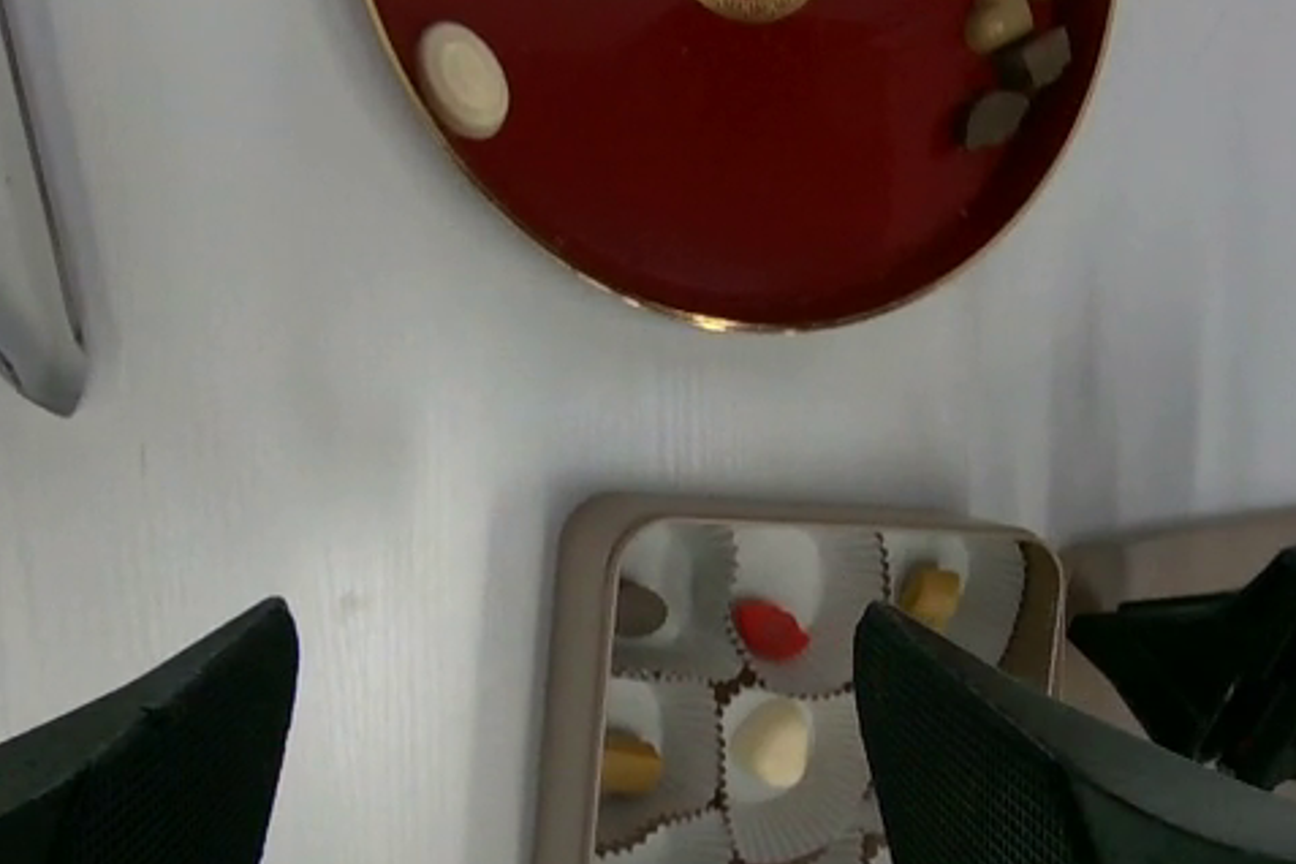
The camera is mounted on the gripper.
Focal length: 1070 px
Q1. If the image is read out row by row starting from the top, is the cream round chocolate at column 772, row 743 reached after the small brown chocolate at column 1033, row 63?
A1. yes

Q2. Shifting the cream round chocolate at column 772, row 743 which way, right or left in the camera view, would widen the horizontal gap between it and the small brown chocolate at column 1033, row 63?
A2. left

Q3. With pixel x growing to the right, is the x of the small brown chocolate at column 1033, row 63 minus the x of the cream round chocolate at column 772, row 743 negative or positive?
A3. positive

